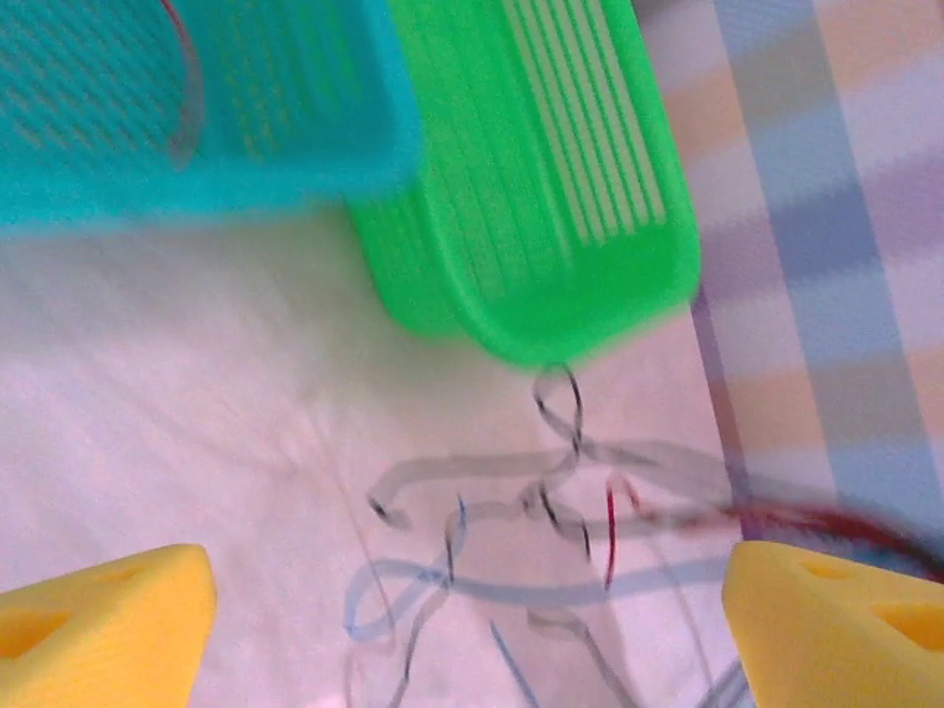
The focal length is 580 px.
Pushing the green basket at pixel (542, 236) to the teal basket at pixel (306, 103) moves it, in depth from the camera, closer
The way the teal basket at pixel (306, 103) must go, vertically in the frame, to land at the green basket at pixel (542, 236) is down.
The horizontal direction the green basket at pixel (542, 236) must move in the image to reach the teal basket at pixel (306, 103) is left.
